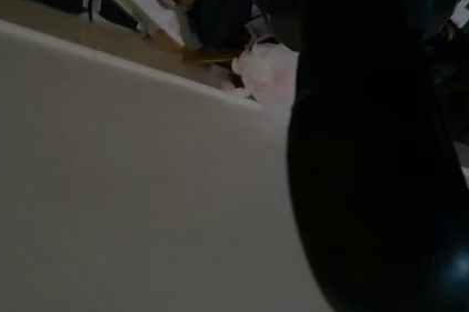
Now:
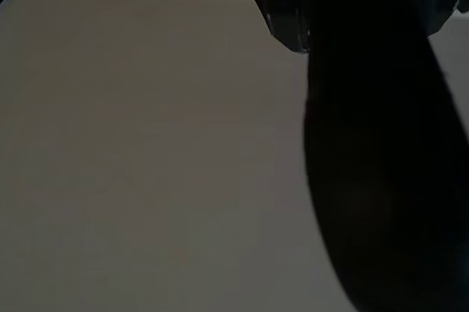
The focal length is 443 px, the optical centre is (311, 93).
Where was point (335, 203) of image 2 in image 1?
on the gripper
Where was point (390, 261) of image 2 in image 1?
on the gripper
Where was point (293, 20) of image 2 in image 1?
on the gripper
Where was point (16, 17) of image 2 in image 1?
out of view
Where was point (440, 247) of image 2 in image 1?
on the gripper
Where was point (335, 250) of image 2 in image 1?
on the gripper
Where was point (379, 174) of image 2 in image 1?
on the gripper
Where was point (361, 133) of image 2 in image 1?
on the gripper
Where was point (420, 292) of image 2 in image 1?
on the gripper
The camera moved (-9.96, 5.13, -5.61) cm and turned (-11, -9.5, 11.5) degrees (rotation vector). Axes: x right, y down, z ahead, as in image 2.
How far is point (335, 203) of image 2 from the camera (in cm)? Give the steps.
Same point in image 1: it moves with the camera, so can't triangulate
Depth by eye ≈ 6.5 cm
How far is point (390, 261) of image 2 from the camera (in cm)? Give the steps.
Same point in image 1: it moves with the camera, so can't triangulate
Depth by eye ≈ 5.7 cm
